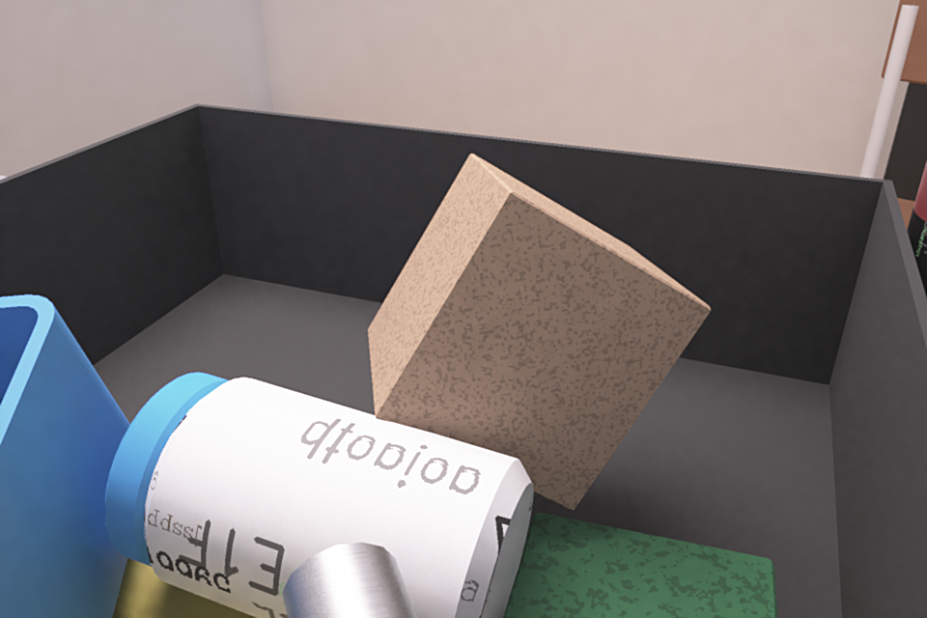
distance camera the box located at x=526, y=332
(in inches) 10.5 in
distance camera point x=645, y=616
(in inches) 10.6 in
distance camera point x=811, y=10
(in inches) 92.1 in
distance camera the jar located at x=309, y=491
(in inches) 9.4 in
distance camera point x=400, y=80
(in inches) 130.6 in
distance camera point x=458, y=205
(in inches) 12.0 in
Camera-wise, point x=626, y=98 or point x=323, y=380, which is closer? Point x=323, y=380
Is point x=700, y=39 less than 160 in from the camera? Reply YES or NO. YES
